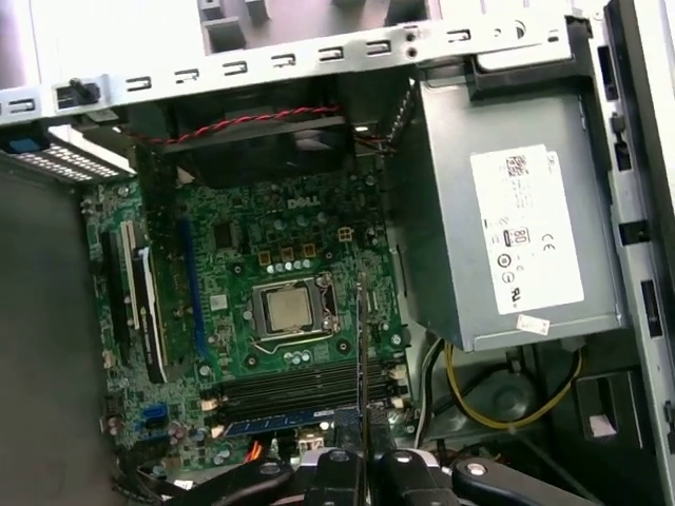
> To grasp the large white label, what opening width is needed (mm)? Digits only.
42
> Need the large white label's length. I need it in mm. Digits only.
78
